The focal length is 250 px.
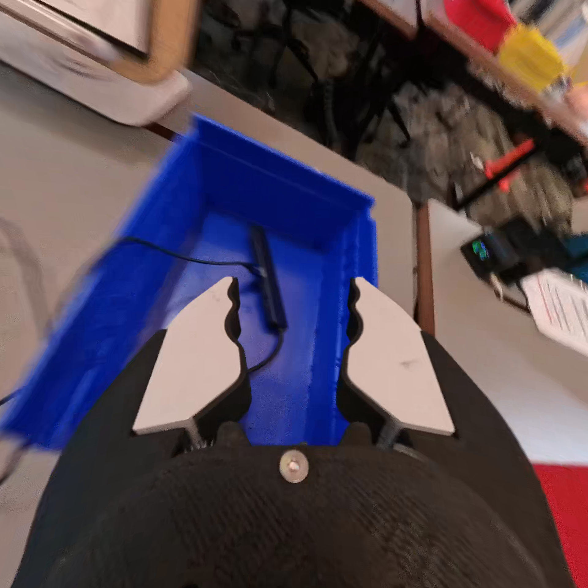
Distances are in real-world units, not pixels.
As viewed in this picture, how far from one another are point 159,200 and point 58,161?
18.3cm

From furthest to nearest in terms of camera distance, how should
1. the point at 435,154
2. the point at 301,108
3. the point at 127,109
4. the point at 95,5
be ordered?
the point at 435,154 → the point at 301,108 → the point at 127,109 → the point at 95,5

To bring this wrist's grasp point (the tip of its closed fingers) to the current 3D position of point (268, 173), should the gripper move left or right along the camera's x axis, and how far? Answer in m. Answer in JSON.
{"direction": "left", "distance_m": 0.029}

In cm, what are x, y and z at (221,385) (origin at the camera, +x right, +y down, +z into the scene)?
(-2.1, 2.6, 7.0)

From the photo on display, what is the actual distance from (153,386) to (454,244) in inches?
21.88

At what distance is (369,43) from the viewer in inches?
46.59

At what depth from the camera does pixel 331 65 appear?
7.111ft

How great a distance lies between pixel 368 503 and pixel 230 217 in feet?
1.095

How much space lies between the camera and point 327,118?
5.345ft

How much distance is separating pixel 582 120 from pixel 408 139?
3.354ft

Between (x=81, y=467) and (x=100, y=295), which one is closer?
(x=81, y=467)

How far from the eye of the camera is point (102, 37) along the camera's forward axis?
23.2 centimetres

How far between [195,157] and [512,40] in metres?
1.586

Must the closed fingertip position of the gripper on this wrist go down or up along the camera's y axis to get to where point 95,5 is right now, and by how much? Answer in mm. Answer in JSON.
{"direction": "up", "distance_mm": 246}

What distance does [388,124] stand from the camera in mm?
2171

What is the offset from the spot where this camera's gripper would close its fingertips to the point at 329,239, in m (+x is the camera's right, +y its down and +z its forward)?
(0.051, -0.070, 0.209)

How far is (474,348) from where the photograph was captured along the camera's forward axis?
38.6 centimetres

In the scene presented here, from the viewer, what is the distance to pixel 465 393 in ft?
0.225

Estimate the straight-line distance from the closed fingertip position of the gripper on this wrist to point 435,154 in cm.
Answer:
284.9

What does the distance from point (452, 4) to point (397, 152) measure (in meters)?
0.998

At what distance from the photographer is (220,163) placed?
277mm

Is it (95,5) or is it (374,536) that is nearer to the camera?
(374,536)

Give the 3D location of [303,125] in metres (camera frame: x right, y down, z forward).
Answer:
(0.065, -1.165, 1.705)

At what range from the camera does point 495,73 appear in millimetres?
1077

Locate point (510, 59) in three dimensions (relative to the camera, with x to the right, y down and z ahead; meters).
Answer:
(0.955, -1.031, 1.086)

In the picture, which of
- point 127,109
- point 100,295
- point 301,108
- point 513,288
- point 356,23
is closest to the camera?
point 100,295

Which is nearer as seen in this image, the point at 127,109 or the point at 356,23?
the point at 127,109
